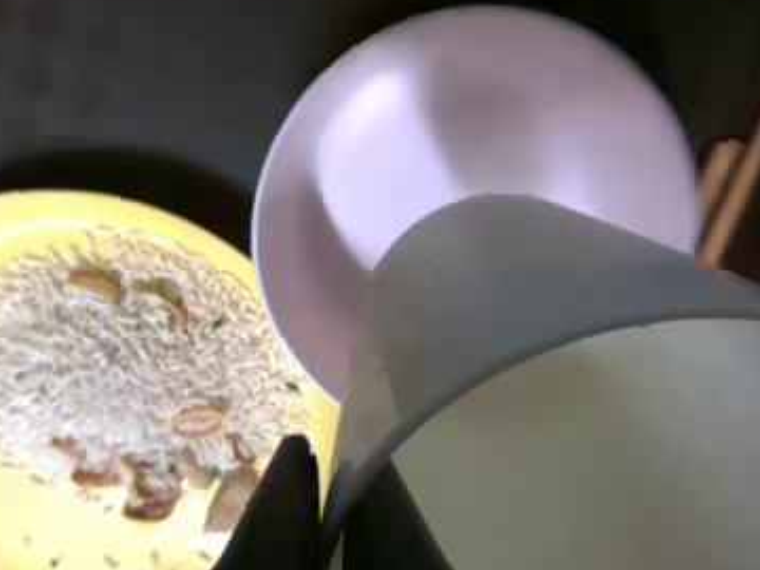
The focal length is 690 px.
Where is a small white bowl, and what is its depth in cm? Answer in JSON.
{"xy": [484, 100], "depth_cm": 19.6}
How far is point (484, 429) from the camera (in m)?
0.159
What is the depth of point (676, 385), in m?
0.156
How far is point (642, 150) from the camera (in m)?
0.185
